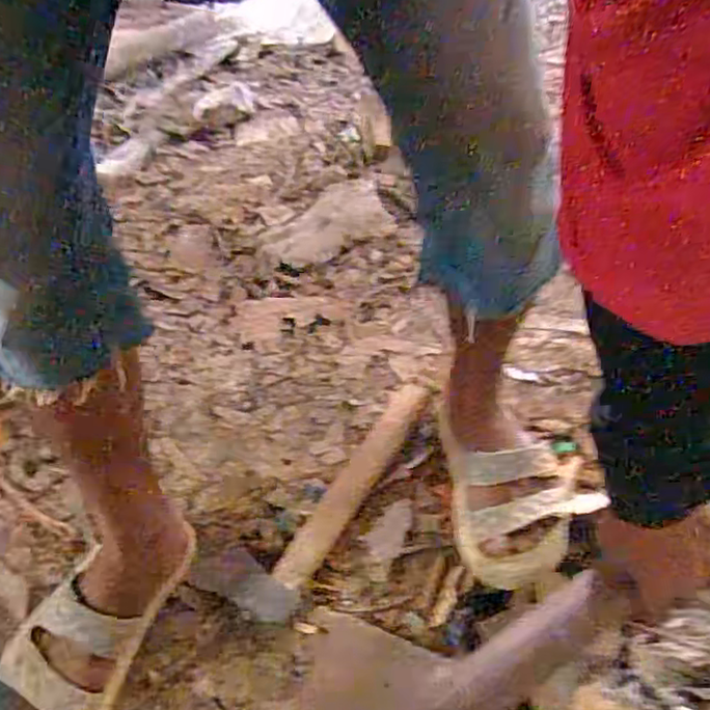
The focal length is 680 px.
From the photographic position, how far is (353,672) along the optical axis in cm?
65.7

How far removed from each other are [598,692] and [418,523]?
0.24m

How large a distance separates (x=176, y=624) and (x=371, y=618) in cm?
20.0

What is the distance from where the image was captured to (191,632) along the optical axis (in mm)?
692

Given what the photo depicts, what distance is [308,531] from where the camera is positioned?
754mm

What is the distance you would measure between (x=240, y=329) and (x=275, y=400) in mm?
162

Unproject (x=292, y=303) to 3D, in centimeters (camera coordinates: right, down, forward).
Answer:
(-9.8, -8.0, 105.7)

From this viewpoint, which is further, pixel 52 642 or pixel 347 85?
pixel 347 85

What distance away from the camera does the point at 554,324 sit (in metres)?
0.99

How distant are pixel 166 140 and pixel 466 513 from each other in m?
1.09

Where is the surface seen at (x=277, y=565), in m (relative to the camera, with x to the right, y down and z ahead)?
(-0.083, 0.225, 0.727)

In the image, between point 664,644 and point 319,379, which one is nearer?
point 664,644

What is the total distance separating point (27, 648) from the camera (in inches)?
26.46

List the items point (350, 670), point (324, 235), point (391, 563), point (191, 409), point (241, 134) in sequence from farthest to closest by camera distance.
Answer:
point (241, 134) > point (324, 235) > point (191, 409) > point (391, 563) > point (350, 670)

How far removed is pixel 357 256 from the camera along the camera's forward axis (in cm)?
113.8

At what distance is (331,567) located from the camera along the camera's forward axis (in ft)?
2.40

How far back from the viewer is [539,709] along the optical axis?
0.64 metres

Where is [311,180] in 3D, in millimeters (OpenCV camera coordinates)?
(-85, -345, 1338)

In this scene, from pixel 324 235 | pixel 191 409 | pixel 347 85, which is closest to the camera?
pixel 191 409

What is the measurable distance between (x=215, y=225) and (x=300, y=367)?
393 mm

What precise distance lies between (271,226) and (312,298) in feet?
0.72

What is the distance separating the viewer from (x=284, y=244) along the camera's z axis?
1.14m

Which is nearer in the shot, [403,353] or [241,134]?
[403,353]
